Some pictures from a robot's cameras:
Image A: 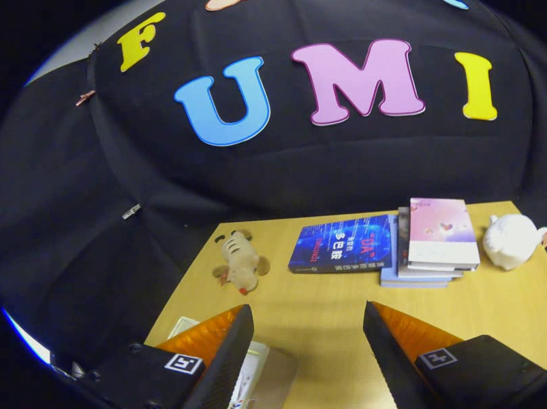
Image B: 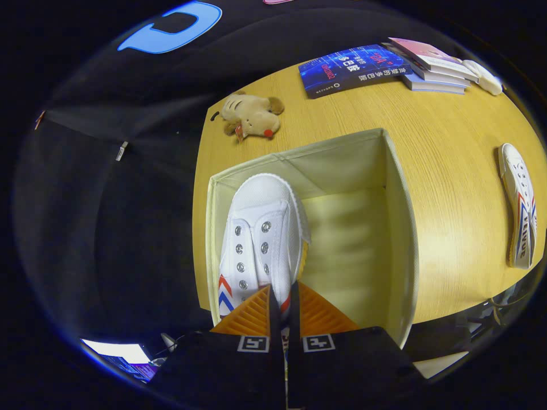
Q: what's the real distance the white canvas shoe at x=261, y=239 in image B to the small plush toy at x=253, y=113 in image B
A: The white canvas shoe at x=261, y=239 in image B and the small plush toy at x=253, y=113 in image B sit about 37.0 cm from each other.
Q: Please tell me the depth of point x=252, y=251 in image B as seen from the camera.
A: Along the camera's viewing axis, point x=252, y=251 in image B is 14.5 cm out.
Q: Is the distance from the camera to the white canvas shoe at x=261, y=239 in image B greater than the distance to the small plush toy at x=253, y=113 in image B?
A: nope
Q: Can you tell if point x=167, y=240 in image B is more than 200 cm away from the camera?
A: nope
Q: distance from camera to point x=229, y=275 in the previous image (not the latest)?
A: The depth of point x=229, y=275 in the previous image (not the latest) is 58.3 cm.
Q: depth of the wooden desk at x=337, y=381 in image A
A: The wooden desk at x=337, y=381 in image A sits 26.9 cm from the camera.
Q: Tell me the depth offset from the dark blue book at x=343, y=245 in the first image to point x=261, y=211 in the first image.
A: Along the optical axis, point x=261, y=211 in the first image is offset behind the dark blue book at x=343, y=245 in the first image by 39.9 cm.
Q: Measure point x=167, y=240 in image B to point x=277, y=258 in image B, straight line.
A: The real-world distance between point x=167, y=240 in image B and point x=277, y=258 in image B is approximately 89.4 cm.
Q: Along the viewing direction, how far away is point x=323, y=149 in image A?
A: Point x=323, y=149 in image A lies at roughly 67.2 cm from the camera.
